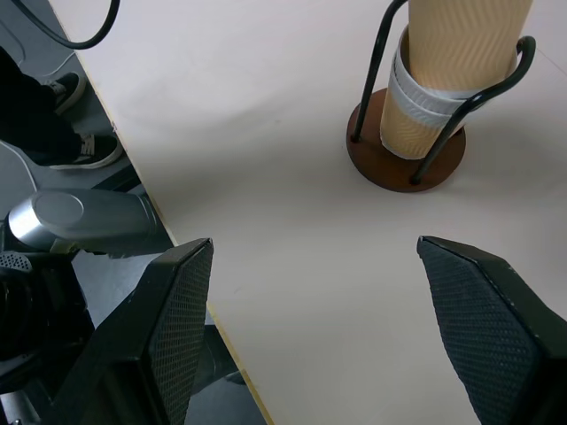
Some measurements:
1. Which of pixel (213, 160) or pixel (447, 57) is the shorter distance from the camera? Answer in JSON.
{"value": "pixel (447, 57)"}
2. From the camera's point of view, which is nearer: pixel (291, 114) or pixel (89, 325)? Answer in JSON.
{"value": "pixel (291, 114)"}
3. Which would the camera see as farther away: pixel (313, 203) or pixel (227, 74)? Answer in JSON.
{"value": "pixel (227, 74)"}
